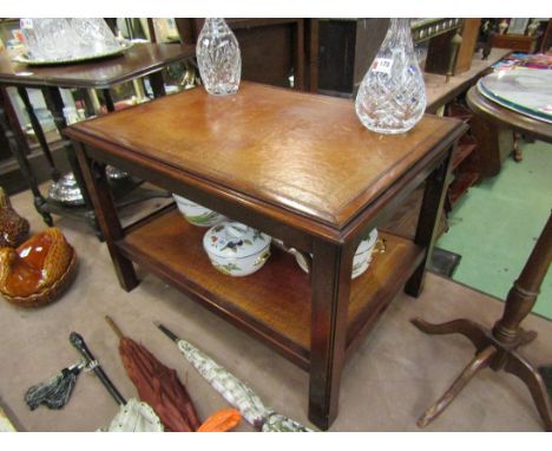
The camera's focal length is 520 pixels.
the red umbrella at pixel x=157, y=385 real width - 0.4 feet
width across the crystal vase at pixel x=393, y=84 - 0.5 feet
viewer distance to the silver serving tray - 5.6 feet
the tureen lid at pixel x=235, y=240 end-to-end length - 0.6 feet
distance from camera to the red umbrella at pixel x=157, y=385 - 4.5 feet
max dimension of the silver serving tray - 1.4 feet
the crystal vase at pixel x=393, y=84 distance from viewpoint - 4.0 feet
